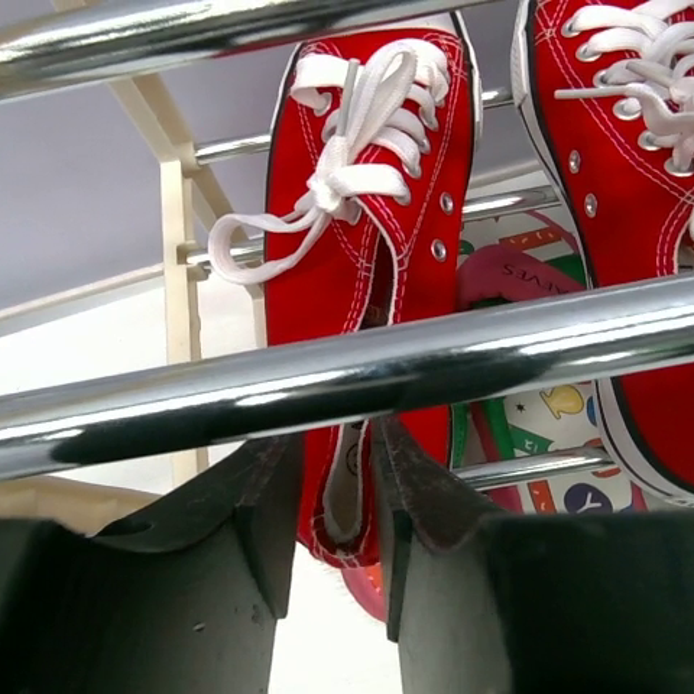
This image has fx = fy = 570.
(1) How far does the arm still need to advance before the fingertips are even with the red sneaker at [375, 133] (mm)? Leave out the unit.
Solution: 82
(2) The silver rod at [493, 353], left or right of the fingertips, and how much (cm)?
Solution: right: 2.0
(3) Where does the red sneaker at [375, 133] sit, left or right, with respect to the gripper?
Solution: right
